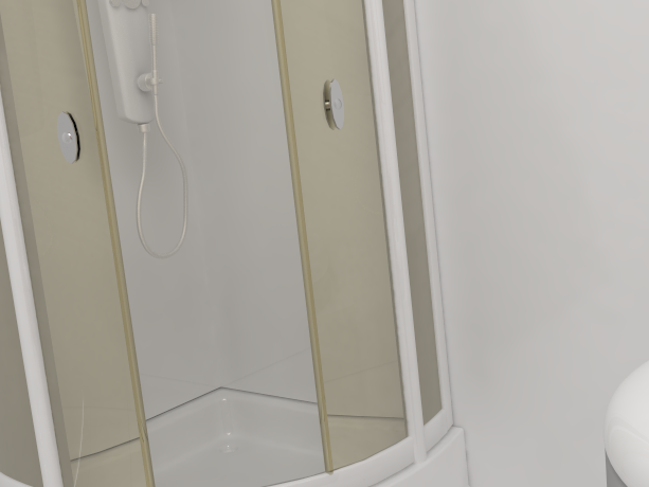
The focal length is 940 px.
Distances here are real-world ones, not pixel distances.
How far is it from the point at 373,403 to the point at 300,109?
703 mm

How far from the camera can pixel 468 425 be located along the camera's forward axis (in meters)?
2.49

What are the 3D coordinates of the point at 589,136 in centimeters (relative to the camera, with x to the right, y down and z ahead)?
(59, -24, 214)

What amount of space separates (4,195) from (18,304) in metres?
0.25

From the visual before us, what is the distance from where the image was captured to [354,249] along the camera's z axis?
6.97 feet

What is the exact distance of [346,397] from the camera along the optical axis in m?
2.14

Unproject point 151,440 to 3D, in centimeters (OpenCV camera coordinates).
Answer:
(-50, 58, 273)

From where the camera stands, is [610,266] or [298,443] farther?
[298,443]

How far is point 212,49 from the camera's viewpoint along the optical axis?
2.77 metres

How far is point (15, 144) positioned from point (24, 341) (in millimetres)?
442

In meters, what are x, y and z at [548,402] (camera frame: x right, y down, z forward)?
(0.55, 0.39, 2.34)

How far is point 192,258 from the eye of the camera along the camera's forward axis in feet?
9.60

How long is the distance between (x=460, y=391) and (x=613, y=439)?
1122 mm

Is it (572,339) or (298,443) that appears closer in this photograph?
(572,339)

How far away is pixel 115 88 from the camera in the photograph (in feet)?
8.12

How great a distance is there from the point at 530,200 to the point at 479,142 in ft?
0.62

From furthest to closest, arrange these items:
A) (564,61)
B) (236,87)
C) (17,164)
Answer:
1. (236,87)
2. (564,61)
3. (17,164)

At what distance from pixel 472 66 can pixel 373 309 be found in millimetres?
635

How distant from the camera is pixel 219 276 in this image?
2.94 meters

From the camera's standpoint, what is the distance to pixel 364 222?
2.15 m

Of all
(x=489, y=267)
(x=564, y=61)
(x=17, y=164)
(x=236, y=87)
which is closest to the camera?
(x=17, y=164)

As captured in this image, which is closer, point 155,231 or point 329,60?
point 329,60

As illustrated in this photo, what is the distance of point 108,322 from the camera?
2011mm
